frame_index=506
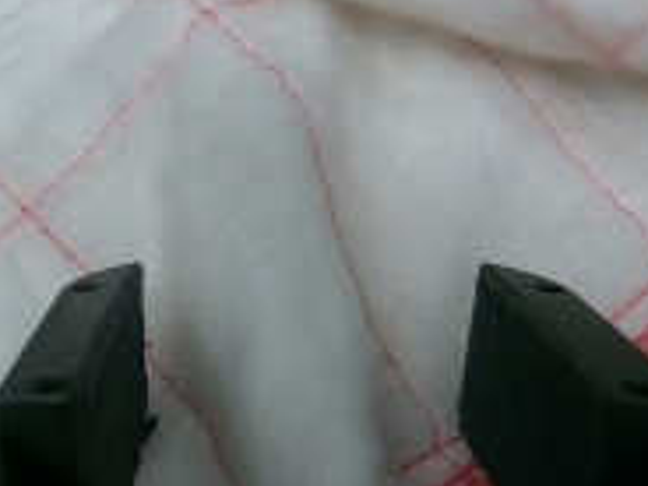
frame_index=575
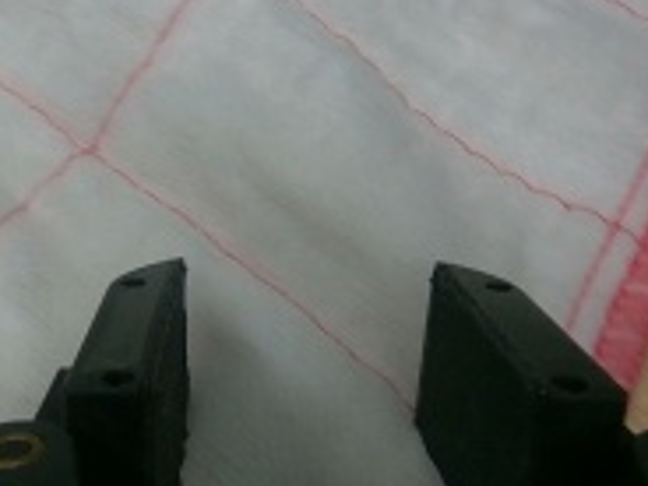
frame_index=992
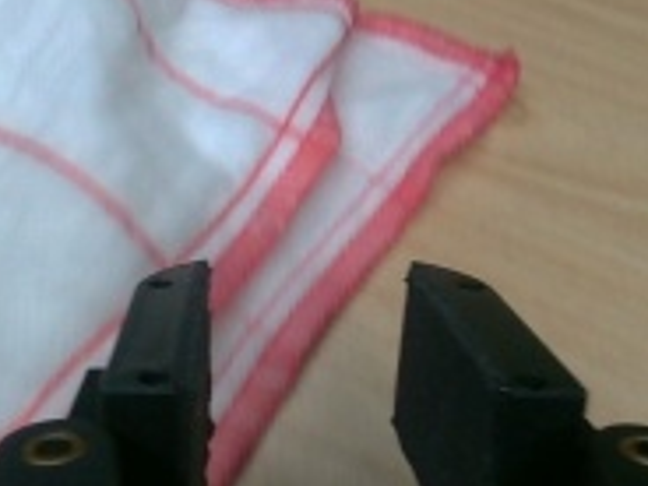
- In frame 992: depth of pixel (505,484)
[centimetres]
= 8
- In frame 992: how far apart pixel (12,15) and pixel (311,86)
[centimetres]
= 7
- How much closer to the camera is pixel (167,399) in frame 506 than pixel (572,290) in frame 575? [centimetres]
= 3
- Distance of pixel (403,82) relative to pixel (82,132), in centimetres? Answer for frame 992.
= 8
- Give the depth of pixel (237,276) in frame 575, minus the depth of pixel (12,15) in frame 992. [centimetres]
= -5
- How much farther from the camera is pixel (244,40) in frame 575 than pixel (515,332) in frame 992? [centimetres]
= 6
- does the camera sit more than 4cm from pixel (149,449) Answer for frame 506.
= yes
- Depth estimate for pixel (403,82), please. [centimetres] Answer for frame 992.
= 19
